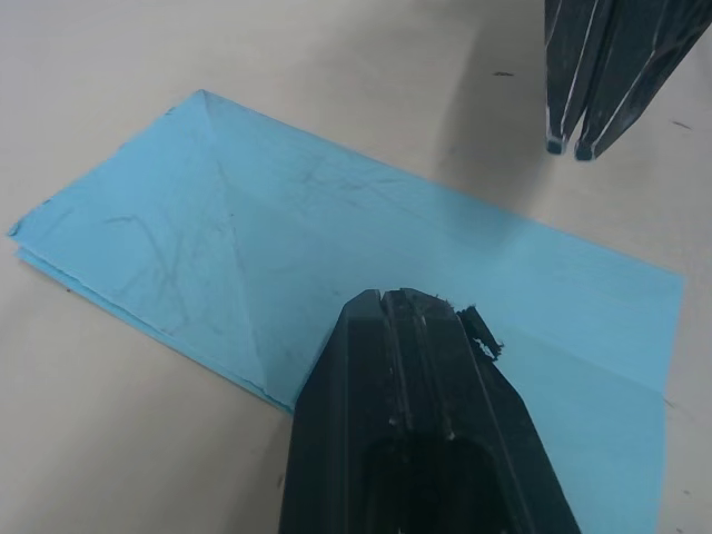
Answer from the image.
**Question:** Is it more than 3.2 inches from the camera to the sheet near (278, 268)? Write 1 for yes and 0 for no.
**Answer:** 1

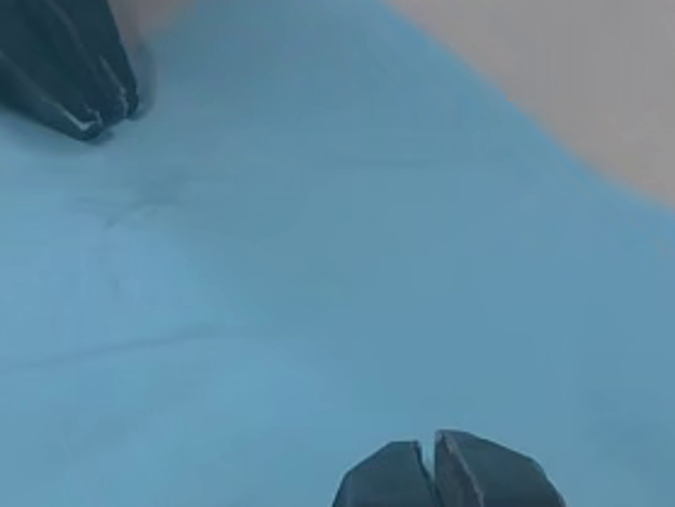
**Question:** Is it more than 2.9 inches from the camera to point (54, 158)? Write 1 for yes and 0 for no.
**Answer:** 1

